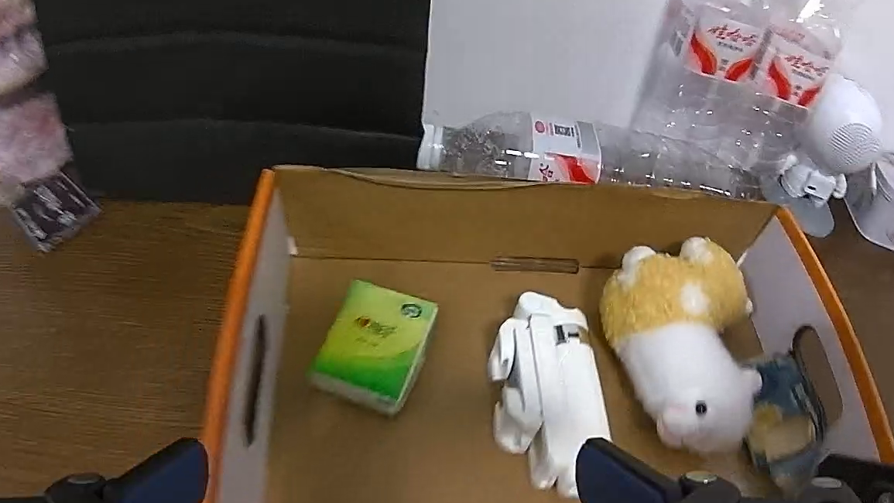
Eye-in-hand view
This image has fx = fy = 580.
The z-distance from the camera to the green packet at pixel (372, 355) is 29 cm.
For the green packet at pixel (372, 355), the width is 5 cm.
